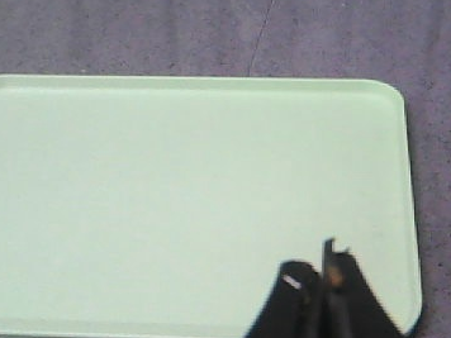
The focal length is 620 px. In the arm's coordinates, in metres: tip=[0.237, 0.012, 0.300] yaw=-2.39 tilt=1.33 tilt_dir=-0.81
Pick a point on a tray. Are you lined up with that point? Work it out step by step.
Tray: at (161, 203)
Spot straight below the gripper: below the image
Offset right in the image ~ -0.116 m
Offset up in the image ~ 0.247 m
Image right, in the arm's axes = (cos(yaw), sin(yaw)) = (cos(-2.39), sin(-2.39)) = (-0.731, -0.683)
Image up, in the arm's axes = (-sin(yaw), cos(yaw)) = (0.683, -0.731)
Move = offset right * image right + offset up * image up = -0.116 * (-0.731, -0.683) + 0.247 * (0.683, -0.731) = (0.253, -0.101) m
Goal = tip + move = (0.237, 0.012) + (0.253, -0.101) = (0.490, -0.089) m
Distance to move = sqrt(0.253**2 + (-0.101)**2) = 0.272 m
Lined up (within 0.02 m)? 0.272 >= 0.02, so no
